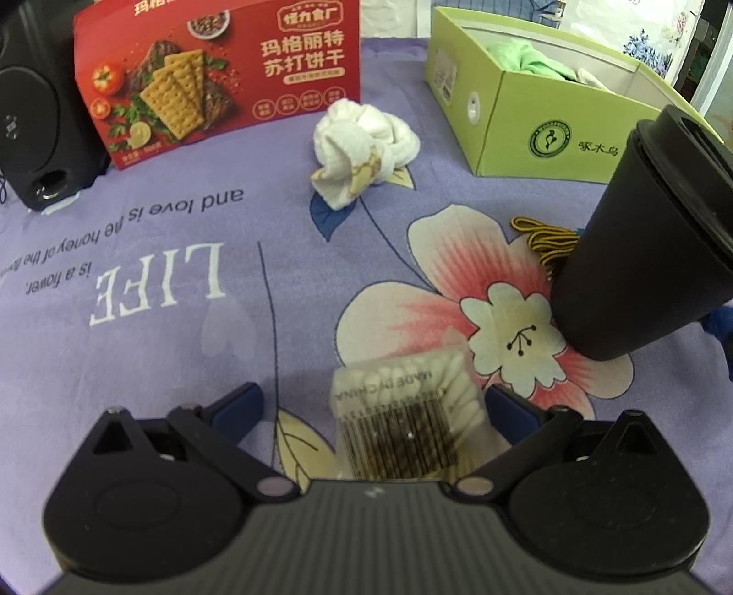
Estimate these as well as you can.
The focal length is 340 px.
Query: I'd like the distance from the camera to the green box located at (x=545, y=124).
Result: Its depth is about 18.4 cm.
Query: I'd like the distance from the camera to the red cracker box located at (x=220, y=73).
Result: Its depth is about 19.5 cm.
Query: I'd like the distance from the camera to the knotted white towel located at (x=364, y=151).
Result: Its depth is about 16.0 cm.
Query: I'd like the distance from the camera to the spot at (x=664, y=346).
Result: Its depth is about 16.5 cm.
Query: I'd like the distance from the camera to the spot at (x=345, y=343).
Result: Its depth is about 15.6 cm.
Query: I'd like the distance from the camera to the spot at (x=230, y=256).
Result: Its depth is about 17.7 cm.
